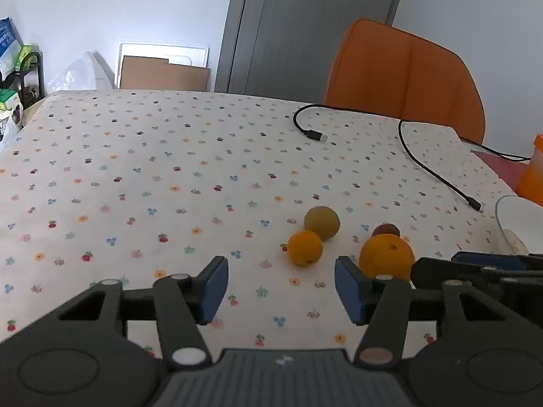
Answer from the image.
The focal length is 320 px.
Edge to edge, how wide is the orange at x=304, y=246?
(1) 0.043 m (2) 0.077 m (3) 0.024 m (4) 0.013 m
3
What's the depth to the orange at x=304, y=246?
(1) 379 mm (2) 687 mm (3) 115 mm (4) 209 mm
4
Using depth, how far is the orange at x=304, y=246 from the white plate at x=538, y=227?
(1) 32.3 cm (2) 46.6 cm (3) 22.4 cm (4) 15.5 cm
1
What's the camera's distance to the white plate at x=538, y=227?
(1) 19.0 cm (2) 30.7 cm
2
